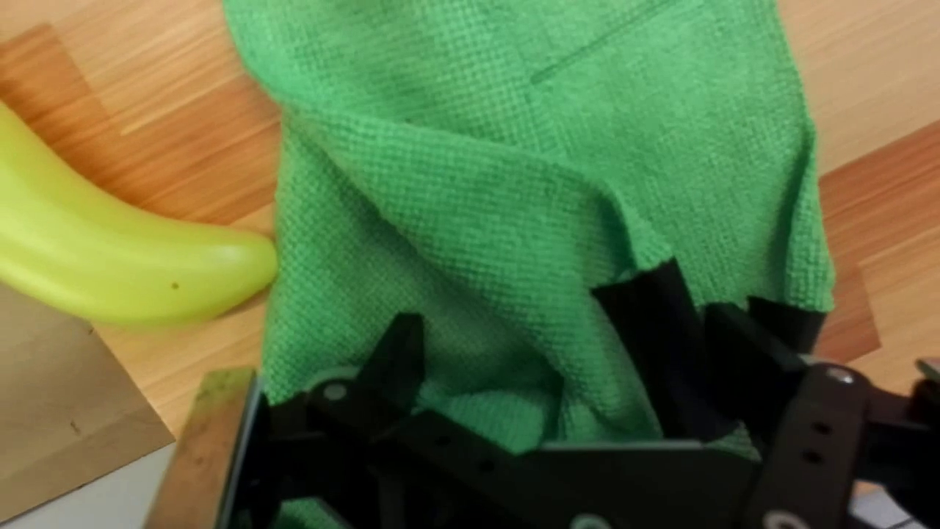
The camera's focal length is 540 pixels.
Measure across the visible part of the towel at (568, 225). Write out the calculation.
True size ≈ 15.0 cm
Edges: (275, 225), (822, 225)
Apparent size = 822 − 275 = 547 px
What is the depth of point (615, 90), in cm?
14.2
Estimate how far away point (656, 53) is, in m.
0.141
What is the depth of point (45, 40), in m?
0.133
